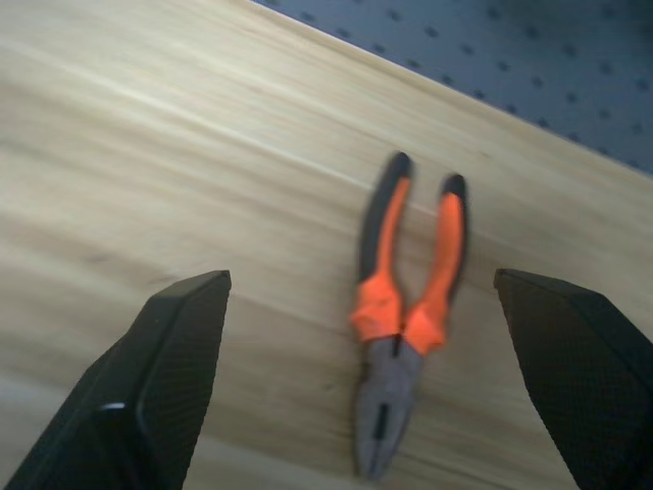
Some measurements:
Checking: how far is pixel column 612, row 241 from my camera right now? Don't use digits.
twenty-two centimetres
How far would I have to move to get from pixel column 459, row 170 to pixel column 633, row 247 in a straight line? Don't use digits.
eleven centimetres
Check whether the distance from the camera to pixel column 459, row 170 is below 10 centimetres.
no
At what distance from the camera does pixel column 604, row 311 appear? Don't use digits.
seven centimetres
